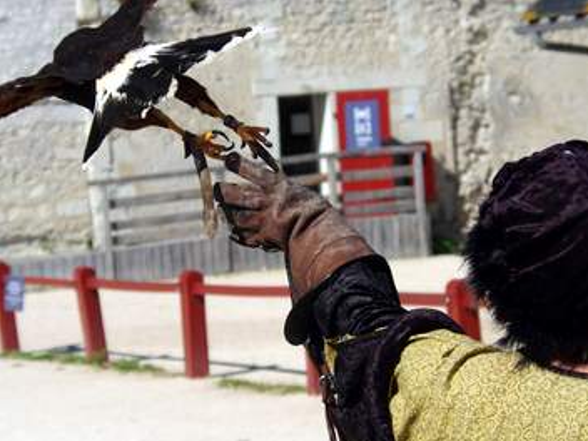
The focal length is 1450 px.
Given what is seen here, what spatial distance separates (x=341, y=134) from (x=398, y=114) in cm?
119

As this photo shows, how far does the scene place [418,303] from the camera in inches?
353

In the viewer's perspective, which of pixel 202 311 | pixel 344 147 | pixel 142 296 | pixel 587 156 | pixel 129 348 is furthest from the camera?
pixel 344 147

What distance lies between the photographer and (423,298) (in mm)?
8940

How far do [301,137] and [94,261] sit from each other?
4.43 meters

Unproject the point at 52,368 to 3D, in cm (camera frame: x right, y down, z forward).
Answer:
(-203, 124, 1220)

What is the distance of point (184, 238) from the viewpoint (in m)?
21.0

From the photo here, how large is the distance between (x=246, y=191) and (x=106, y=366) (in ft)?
32.7

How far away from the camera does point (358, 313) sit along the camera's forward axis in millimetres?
2156

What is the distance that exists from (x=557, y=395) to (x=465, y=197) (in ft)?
69.5

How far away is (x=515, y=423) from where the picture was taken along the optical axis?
183 cm

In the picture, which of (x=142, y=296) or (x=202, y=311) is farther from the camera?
(x=142, y=296)

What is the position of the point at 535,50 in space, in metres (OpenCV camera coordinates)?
(3.88, -2.72, 23.22)

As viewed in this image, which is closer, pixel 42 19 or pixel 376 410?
pixel 376 410

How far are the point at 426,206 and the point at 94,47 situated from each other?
65.4 ft

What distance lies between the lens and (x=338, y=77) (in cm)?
2220

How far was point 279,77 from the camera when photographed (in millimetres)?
21896

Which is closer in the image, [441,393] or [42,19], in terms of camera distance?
[441,393]

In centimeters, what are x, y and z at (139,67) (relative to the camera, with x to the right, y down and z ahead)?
(-24, -24, 226)

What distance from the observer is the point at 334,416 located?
216cm

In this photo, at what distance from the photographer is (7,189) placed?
21009 mm

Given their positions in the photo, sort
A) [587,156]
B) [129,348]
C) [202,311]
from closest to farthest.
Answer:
[587,156]
[202,311]
[129,348]

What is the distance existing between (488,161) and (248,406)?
13.8 meters
